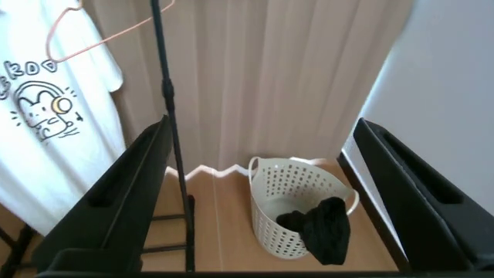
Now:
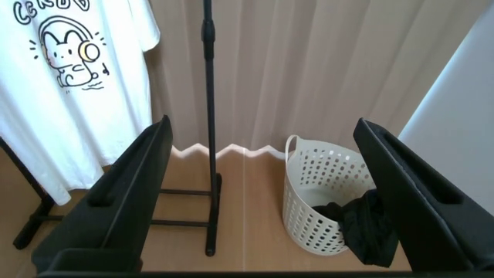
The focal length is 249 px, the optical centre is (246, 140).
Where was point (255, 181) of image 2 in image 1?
[225, 199]
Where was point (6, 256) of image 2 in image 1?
out of view
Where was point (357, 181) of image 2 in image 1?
[315, 188]
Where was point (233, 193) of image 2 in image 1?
[207, 213]
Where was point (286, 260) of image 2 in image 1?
[259, 267]
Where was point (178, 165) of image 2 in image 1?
hidden
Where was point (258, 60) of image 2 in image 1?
[217, 93]
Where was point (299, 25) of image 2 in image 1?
[250, 62]
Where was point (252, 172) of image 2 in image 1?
[222, 191]
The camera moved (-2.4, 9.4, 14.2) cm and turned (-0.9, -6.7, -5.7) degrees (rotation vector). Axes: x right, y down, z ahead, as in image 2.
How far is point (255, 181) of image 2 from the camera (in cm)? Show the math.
Same point in image 1: (225, 199)
Lens distortion: small
Without the rotation = (225, 199) rotated by (0.9, 6.7, 5.7) degrees = (249, 194)
Disparity in y = 194 - 181 = 13 px
Pixels from centre = 194 - 140 = 54 px
Depth = (focal length · move down - pixels from centre · move ahead) / disparity = (249 · 9.4 - 54 · 14.2) / 13 = (2340.6 - 766.8) / 13 = 1573.8 / 13 = 121.1 cm
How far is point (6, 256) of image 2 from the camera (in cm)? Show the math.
Same point in image 1: out of view, so can't triangulate
Estimated depth ≈ 86.4 cm
